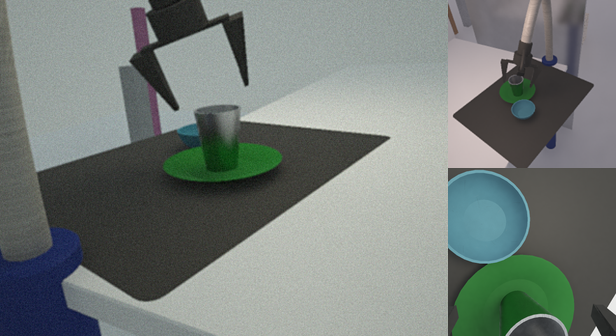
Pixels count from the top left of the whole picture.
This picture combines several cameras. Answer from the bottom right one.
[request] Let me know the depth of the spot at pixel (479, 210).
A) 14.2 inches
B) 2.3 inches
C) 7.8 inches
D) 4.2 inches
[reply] C)
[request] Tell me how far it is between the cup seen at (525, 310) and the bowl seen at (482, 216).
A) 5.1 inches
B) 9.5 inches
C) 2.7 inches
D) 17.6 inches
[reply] A)
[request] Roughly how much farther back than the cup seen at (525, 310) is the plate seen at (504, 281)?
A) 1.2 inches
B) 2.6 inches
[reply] B)
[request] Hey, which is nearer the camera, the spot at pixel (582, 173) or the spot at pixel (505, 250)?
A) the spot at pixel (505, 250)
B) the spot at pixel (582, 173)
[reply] A)
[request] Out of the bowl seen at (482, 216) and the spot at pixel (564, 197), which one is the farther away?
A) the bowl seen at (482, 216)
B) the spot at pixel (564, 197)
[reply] B)
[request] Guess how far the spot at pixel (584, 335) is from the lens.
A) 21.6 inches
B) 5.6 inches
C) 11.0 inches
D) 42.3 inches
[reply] C)
